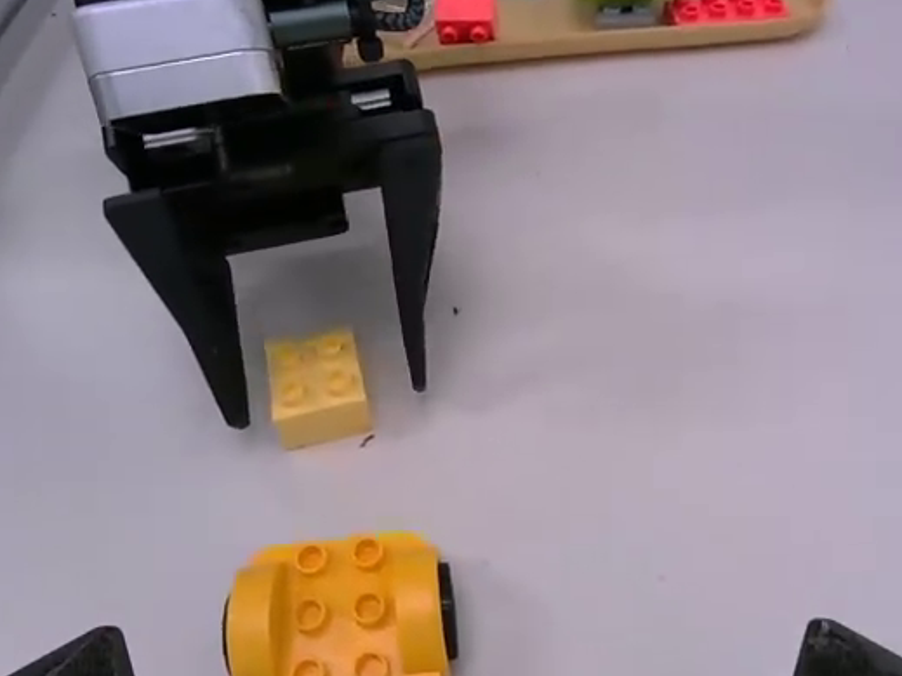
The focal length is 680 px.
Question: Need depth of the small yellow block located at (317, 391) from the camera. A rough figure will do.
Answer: Approx. 23 centimeters.

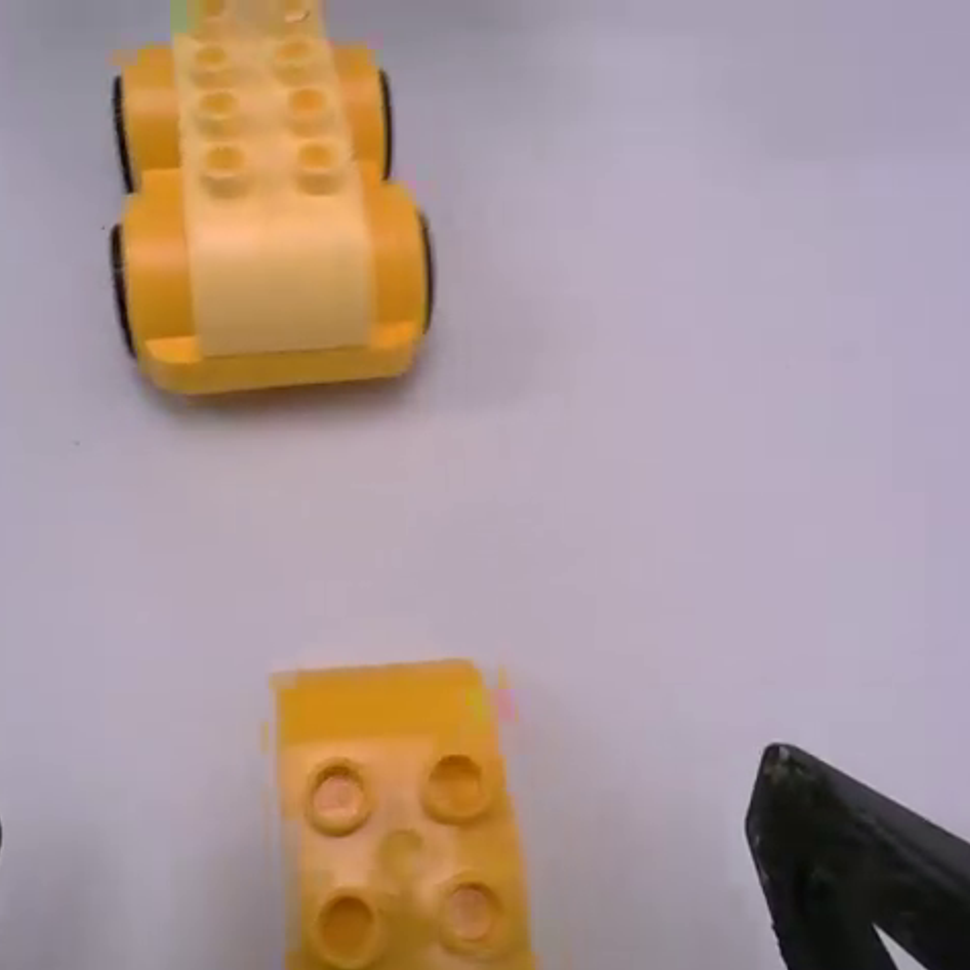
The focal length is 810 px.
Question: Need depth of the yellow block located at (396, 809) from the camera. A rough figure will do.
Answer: Approx. 10 centimeters.

